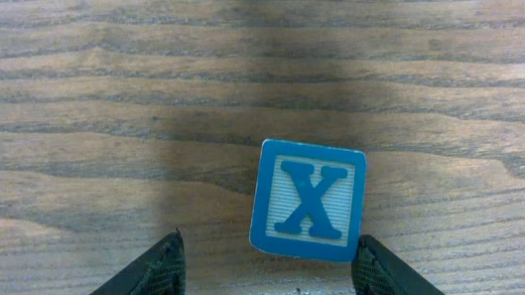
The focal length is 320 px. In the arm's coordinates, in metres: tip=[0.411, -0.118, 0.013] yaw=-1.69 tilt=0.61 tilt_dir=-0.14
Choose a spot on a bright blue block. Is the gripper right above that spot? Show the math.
Bright blue block: at (309, 200)
Going straight down, the gripper lands at: (266, 251)
Error right in the image ≈ 0.011 m
Error up in the image ≈ 0.015 m
Image right, in the arm's axes = (cos(yaw), sin(yaw)) = (cos(-1.69), sin(-1.69)) = (-0.119, -0.993)
Image up, in the arm's axes = (-sin(yaw), cos(yaw)) = (0.993, -0.119)
Move = error right × image right + error up × image up = 0.011 × (-0.119, -0.993) + 0.015 × (0.993, -0.119) = (0.014, -0.013) m
Goal = tip + move = (0.411, -0.118) + (0.014, -0.013) = (0.425, -0.131) m
Length of the move = √(0.014² + (-0.013)²) = 0.019 m
Lined up (within 0.02 m)? 0.019 < 0.02, so yes
